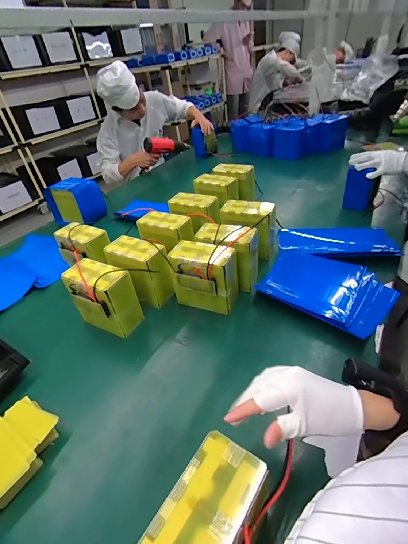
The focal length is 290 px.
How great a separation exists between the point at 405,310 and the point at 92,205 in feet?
5.076

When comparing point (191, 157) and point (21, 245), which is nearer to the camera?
point (21, 245)

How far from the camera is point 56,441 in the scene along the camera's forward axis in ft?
1.613

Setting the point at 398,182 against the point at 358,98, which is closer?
the point at 398,182

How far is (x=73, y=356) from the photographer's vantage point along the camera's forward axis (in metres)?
0.630

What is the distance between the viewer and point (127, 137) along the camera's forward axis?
5.655 feet

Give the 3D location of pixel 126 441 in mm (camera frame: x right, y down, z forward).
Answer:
(-130, 283, 481)

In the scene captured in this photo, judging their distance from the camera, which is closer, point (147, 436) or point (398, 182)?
point (147, 436)

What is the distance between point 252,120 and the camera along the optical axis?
1.725 m

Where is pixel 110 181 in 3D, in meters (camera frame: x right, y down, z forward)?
(-0.574, -0.558, 1.767)

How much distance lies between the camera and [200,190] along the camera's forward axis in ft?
3.298

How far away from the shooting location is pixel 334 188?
1208mm

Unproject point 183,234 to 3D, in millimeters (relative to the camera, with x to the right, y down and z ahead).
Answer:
(-54, -101, 767)

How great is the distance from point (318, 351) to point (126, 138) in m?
1.646

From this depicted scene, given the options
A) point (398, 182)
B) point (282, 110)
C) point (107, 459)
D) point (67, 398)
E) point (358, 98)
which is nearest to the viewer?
point (107, 459)

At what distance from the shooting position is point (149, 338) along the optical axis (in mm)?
658

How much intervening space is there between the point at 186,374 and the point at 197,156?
1514mm

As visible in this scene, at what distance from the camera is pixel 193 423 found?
0.496 meters

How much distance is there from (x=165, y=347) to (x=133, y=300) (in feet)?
0.417

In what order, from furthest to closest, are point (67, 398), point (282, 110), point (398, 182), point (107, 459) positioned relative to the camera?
point (282, 110) > point (398, 182) > point (67, 398) > point (107, 459)

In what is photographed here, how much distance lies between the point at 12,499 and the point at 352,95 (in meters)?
2.692

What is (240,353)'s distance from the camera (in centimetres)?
59.9

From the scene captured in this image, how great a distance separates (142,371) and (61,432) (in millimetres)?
168
